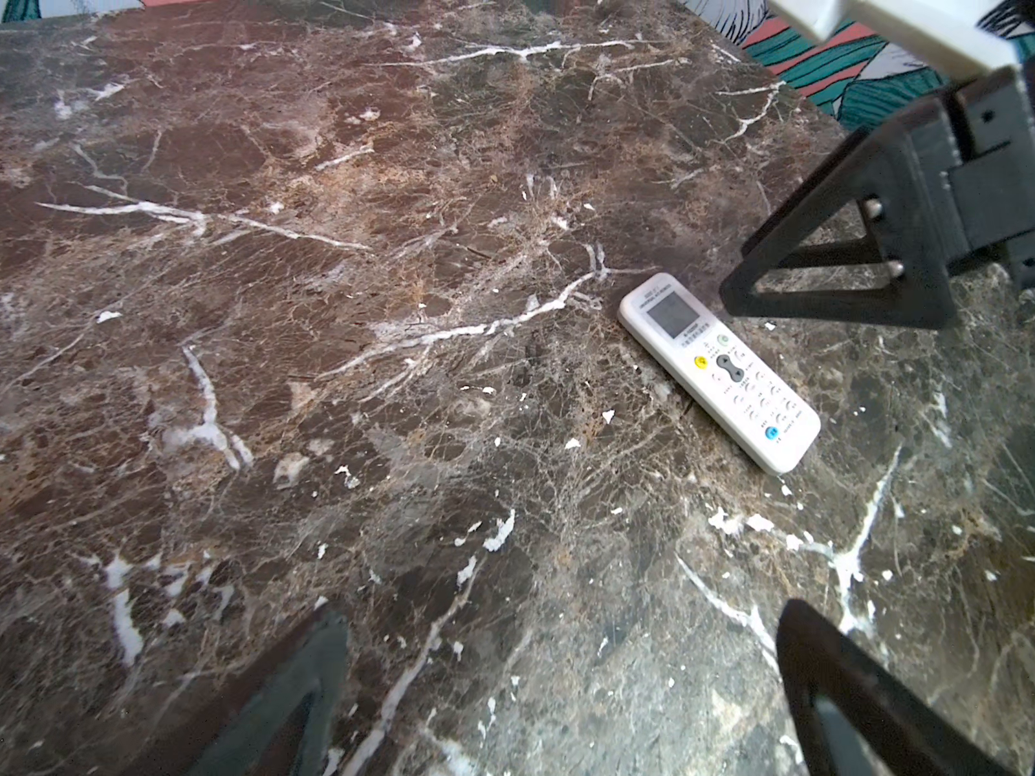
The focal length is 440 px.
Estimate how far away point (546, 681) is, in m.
0.187
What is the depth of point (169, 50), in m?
0.317
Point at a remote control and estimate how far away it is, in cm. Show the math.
Position in the image: (746, 397)
Edge pixels: (637, 288), (803, 455)
Size in the image = √((803 − 637)² + (455 − 288)²) = 235 px
Actual size ≈ 13.1 cm
Distance from the camera = focal length × actual size ÷ size in the image = 440 × 13.1 ÷ 235 = 24.5 cm
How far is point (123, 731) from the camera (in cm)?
15.3
